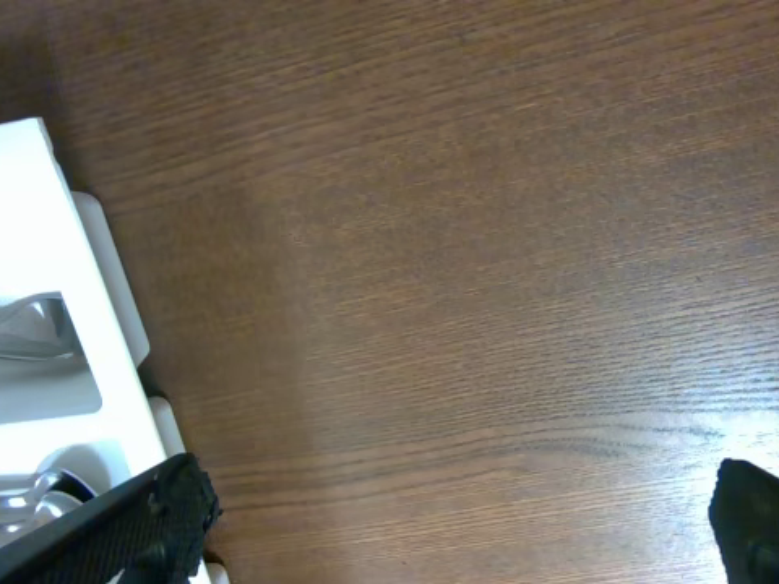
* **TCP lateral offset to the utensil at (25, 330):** 21.5cm left
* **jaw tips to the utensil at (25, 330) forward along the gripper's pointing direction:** 15.3cm
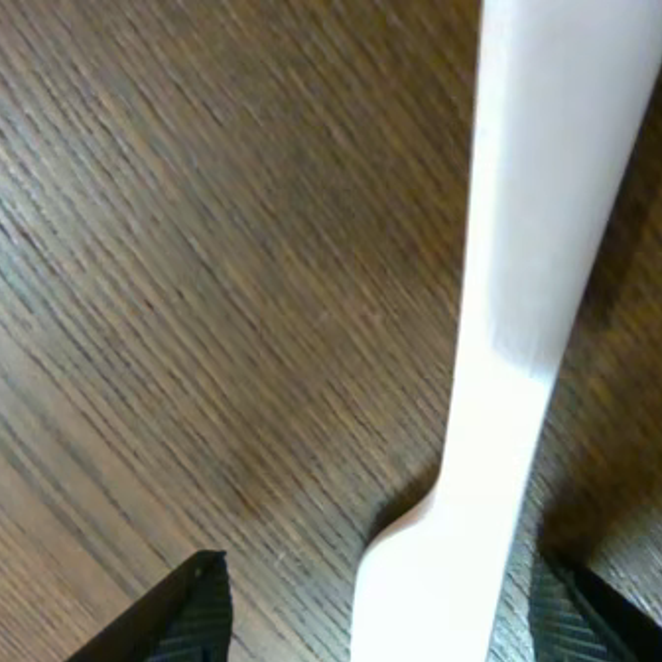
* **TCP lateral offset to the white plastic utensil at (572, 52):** 2.1cm right
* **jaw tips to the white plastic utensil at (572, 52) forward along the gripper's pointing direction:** 0.7cm
